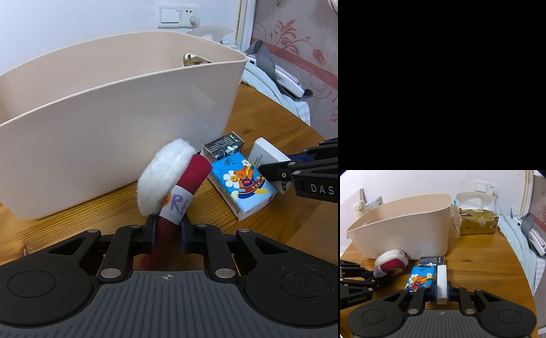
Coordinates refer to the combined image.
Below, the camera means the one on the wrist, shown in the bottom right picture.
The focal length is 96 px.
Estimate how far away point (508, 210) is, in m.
0.490
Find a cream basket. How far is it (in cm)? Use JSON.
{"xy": [404, 230], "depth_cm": 14.6}
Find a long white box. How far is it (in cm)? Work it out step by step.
Location: (441, 279)
Edges: (442, 264), (442, 304)
Apparent size = 304 − 264 = 40 px
Physical size ≈ 5.7 cm
Distance = focal length × physical size ÷ apparent size = 96 × 5.7 ÷ 40 = 13.7 cm
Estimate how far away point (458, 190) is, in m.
0.454
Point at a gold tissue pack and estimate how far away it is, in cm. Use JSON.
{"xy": [477, 222], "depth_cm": 24.9}
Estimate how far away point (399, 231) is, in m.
0.146
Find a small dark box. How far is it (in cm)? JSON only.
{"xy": [432, 261], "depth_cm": 18.9}
